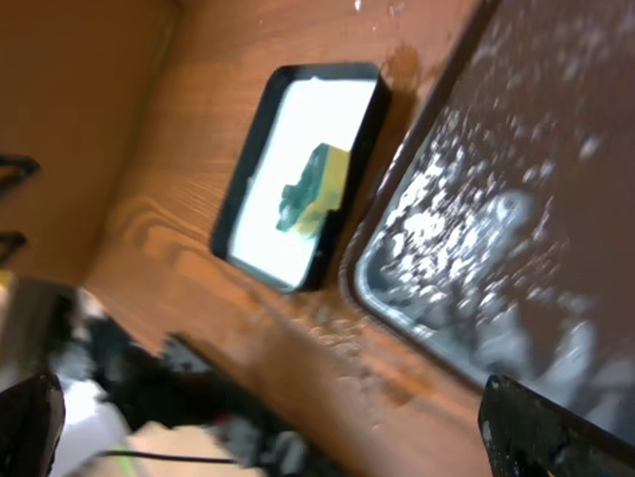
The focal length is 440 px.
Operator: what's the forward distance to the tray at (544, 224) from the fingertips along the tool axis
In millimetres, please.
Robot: 247 millimetres
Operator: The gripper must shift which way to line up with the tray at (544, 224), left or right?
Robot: right
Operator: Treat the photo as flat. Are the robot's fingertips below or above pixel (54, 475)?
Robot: above
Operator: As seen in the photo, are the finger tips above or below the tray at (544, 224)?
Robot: below
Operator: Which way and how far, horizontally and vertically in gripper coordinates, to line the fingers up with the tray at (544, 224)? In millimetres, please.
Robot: right: 216 millimetres, then down: 65 millimetres
